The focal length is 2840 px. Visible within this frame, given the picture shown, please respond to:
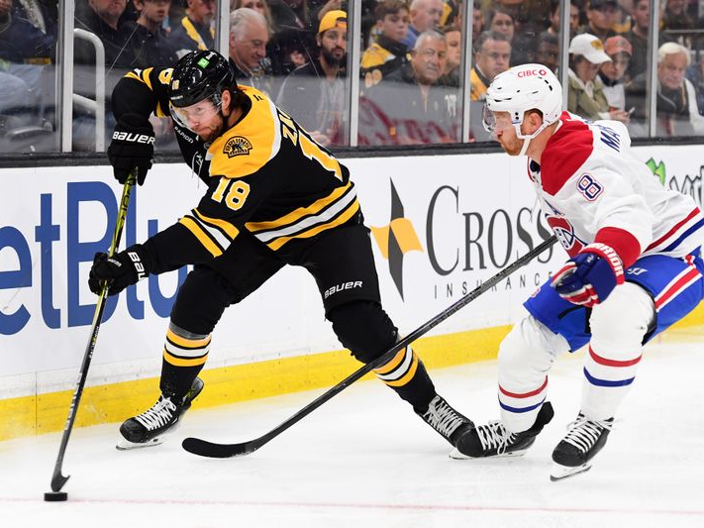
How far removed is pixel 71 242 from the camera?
8.28 m

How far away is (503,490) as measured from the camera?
6.94 m

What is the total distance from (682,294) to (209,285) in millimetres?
1451

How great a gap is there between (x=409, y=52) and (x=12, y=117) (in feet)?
10.3

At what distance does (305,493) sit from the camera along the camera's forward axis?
22.7 ft

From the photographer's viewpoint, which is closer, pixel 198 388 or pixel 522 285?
pixel 198 388

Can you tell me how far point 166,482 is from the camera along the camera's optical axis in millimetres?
7076

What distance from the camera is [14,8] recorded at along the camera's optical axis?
8.32m

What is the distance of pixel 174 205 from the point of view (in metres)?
8.97

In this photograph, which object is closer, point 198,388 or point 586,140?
point 586,140

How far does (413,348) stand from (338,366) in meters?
0.55

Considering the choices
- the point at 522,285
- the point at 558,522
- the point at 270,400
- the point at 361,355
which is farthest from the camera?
the point at 522,285

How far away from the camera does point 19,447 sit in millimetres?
7827

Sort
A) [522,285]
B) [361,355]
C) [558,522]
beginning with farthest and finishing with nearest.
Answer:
[522,285] → [361,355] → [558,522]

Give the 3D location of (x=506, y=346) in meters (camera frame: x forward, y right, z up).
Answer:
(7.23, 0.39, -0.21)

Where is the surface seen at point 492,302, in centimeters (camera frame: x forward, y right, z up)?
(1119, 55, -15)

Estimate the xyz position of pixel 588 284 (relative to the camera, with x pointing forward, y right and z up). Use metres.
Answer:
(6.33, 0.53, -0.05)

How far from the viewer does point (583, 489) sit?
693cm

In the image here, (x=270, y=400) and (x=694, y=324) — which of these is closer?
(x=270, y=400)

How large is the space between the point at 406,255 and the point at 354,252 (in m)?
2.87

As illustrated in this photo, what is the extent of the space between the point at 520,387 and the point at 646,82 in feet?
21.2

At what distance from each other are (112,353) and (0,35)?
1022 millimetres

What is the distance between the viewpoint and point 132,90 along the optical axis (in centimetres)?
782
